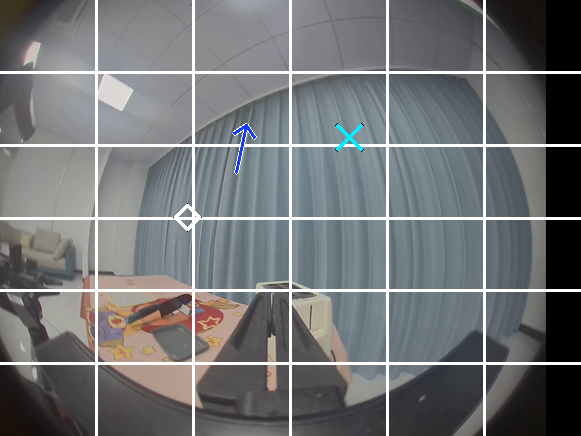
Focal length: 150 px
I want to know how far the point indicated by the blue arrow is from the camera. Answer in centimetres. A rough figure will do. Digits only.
156
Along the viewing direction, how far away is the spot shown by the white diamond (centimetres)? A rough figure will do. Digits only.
172
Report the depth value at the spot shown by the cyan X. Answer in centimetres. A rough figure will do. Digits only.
100
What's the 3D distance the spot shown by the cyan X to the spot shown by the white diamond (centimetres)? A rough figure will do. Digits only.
194
